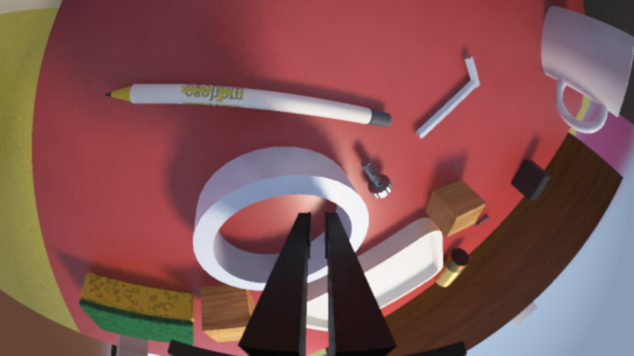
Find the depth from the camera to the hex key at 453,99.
115 mm
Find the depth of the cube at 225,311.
145 mm
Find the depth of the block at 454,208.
150 mm
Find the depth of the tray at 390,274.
240 mm
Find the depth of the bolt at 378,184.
129 mm
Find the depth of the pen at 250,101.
83 mm
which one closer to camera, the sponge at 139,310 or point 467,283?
the sponge at 139,310
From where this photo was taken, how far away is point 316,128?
107 mm
